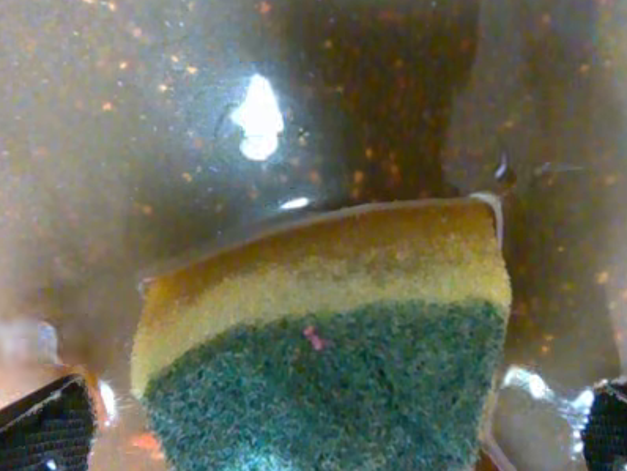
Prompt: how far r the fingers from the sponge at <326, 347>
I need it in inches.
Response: Roughly 1.1 inches

